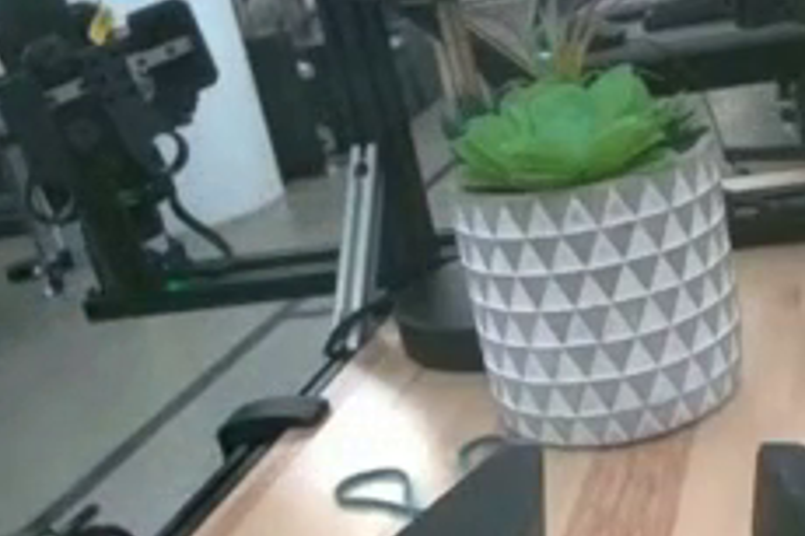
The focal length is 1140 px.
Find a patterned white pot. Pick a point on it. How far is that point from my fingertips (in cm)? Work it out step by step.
Where the fingertips would meet: pixel (654, 484), depth ≈ 10.9 cm
Patterned white pot: pixel (596, 264), depth ≈ 50.6 cm
Ahead = object depth − fingertip depth = 50.6 − 10.9 = 39.7 cm
Right of the fingertips ≈ 1.3 cm
Down from the fingertips ≈ -3.0 cm
Straight-line distance = √(ahead² + right² + down²) = √(39.7² + 1.3² + (-3.0)²) = 39.8 cm
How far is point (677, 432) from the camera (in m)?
0.540
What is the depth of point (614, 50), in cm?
123.1
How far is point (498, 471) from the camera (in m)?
0.098
